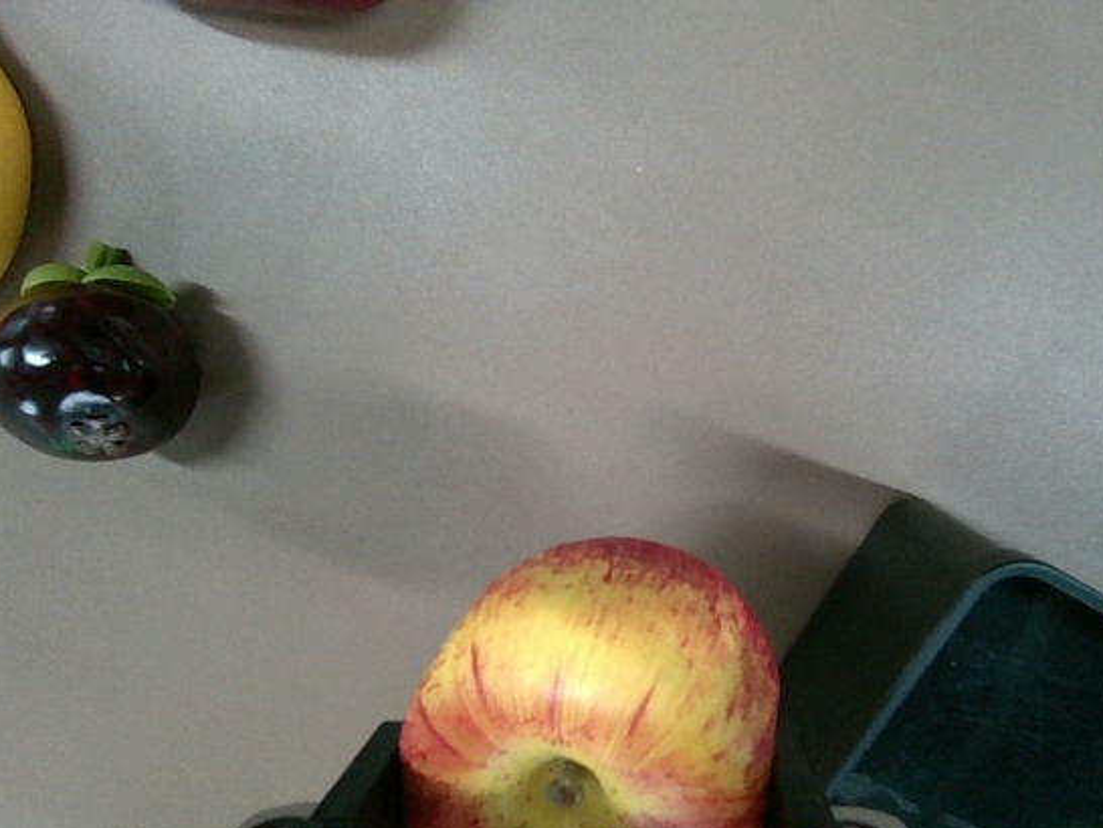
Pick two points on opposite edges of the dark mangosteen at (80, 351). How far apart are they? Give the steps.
True size ≈ 6.5 cm
Edges: (45, 264), (124, 457)
Apparent size = √((124 - 45)² + (457 - 264)²) = 209 px
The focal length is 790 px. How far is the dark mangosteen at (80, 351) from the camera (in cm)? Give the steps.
Distance from the camera = focal length · true size / apparent size = 790 · 6.5 / 209 = 24.6 cm
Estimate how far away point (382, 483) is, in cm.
29.0
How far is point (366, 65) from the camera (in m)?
0.26
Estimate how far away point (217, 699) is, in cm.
31.9
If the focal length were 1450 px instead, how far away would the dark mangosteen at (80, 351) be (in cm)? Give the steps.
Distance from the camera = focal length · true size / apparent size = 1450 · 6.5 / 209 = 45.1 cm
